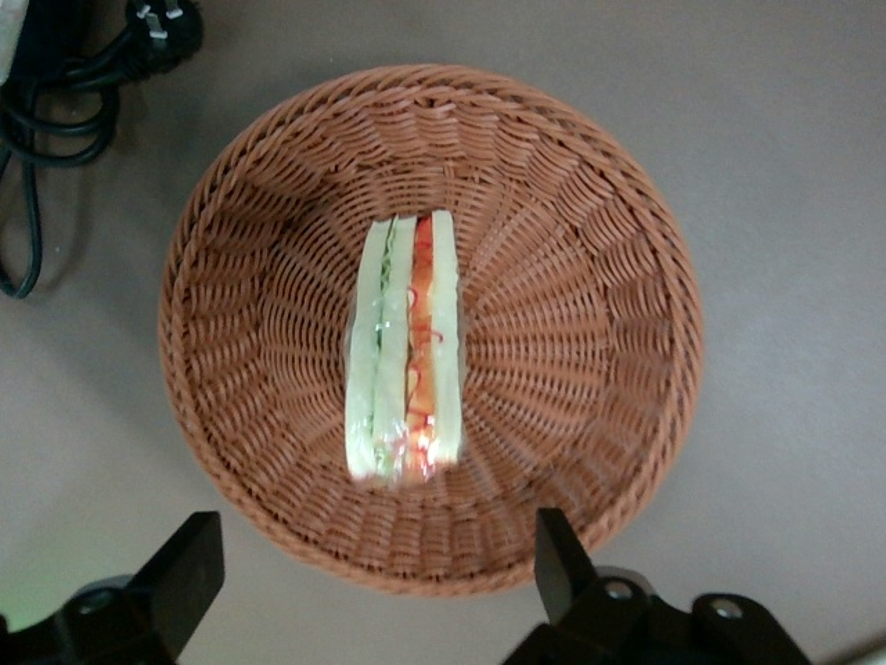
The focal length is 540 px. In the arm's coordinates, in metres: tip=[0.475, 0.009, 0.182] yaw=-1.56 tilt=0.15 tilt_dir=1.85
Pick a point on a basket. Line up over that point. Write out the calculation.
Basket: at (533, 326)
Spot straight below the gripper: (436, 439)
Offset right in the image ≈ 0.040 m
Offset up in the image ≈ 0.028 m
Image right, in the arm's axes = (cos(yaw), sin(yaw)) = (cos(-1.56), sin(-1.56)) = (0.011, -1.000)
Image up, in the arm's axes = (-sin(yaw), cos(yaw)) = (1.000, 0.011)
Move = offset right × image right + offset up × image up = 0.040 × (0.011, -1.000) + 0.028 × (1.000, 0.011) = (0.028, -0.040) m
Goal = tip + move = (0.475, 0.009) + (0.028, -0.040) = (0.503, -0.031) m
Distance to move = √(0.028² + (-0.040)²) = 0.049 m
Lined up already (within 0.02 m)? 0.049 ≥ 0.02, so no
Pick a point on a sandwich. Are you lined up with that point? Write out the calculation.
Sandwich: at (404, 347)
Spot straight below the gripper: (436, 439)
Offset right in the image ≈ -0.019 m
Offset up in the image ≈ 0.032 m
Image right, in the arm's axes = (cos(yaw), sin(yaw)) = (cos(-1.56), sin(-1.56)) = (0.011, -1.000)
Image up, in the arm's axes = (-sin(yaw), cos(yaw)) = (1.000, 0.011)
Move = offset right × image right + offset up × image up = -0.019 × (0.011, -1.000) + 0.032 × (1.000, 0.011) = (0.032, 0.019) m
Goal = tip + move = (0.475, 0.009) + (0.032, 0.019) = (0.507, 0.028) m
Distance to move = √(0.032² + 0.019²) = 0.037 m
Lined up (within 0.02 m)? 0.037 ≥ 0.02, so no
